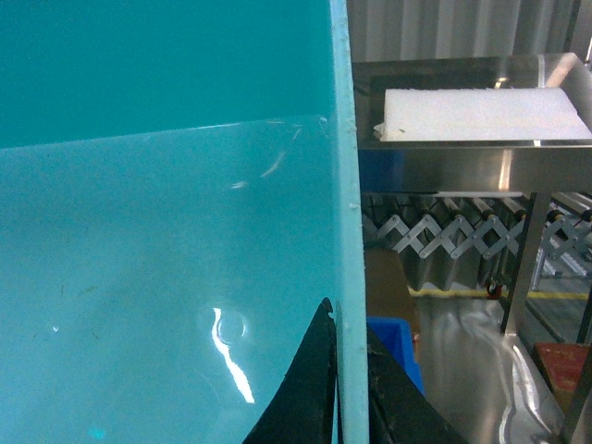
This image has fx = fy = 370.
how far is the spot at pixel (37, 281) from the spot at pixel (528, 339) in real life
[a] 893 millimeters
[b] 1468 millimeters
b
Quick one: depth of the spot at pixel (486, 128)?
[a] 1059 millimeters
[b] 631 millimeters
b
Where along the depth axis is the spot at pixel (101, 412), counting from the camera?
[a] 98 millimeters
[b] 165 millimeters
b
The spot at pixel (528, 339) is how far from the camera?
[a] 1273 millimeters
[b] 684 millimeters
[c] 2370 millimeters
[d] 367 millimeters
a
Work out how far the spot at pixel (240, 314) is from the camera's viewpoint.
[a] 236 millimeters
[b] 116 millimeters
[c] 165 millimeters
c
I want to know how far the spot at pixel (37, 281) is from the camera.
[a] 94 millimeters
[b] 755 millimeters
[c] 188 millimeters
[d] 377 millimeters
c
What's the depth to the spot at pixel (250, 227)?
[a] 179 millimeters
[b] 261 millimeters
[c] 122 millimeters
[d] 84 millimeters
a
In this picture, how far from the camera is the spot at pixel (166, 164)?
[a] 67 millimeters
[b] 114 millimeters
[c] 194 millimeters
c
